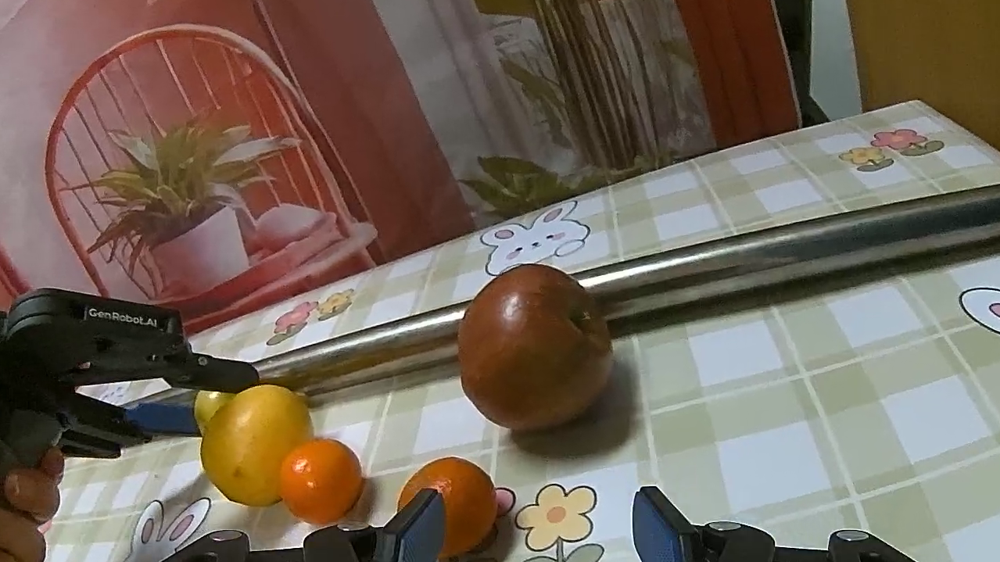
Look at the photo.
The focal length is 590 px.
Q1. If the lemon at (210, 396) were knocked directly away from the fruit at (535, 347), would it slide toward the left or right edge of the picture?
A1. left

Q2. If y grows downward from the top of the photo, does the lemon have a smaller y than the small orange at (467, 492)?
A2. yes

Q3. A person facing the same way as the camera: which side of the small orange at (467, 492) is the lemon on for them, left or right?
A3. left

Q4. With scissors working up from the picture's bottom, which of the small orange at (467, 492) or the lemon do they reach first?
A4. the small orange

